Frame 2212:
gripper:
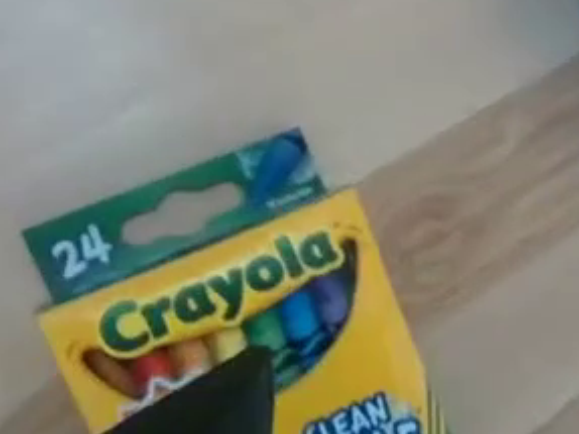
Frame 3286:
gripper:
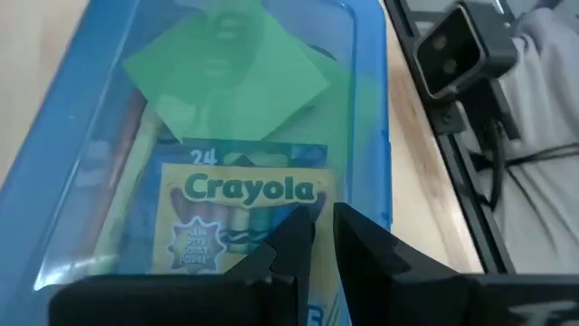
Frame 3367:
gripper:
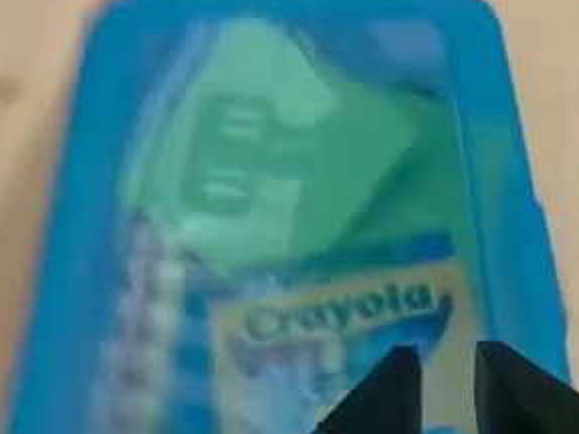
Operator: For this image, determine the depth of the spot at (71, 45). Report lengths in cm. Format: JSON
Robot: {"estimate_cm": 27.7}
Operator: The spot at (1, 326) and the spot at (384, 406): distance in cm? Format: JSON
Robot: {"estimate_cm": 17.3}
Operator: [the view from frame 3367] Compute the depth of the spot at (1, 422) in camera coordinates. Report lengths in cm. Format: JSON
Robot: {"estimate_cm": 20.2}
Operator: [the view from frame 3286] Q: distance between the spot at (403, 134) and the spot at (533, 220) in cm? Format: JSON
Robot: {"estimate_cm": 9.4}
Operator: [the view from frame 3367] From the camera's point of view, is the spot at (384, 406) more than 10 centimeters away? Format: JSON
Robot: {"estimate": false}
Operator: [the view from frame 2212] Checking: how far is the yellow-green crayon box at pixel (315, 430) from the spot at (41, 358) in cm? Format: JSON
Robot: {"estimate_cm": 7.0}
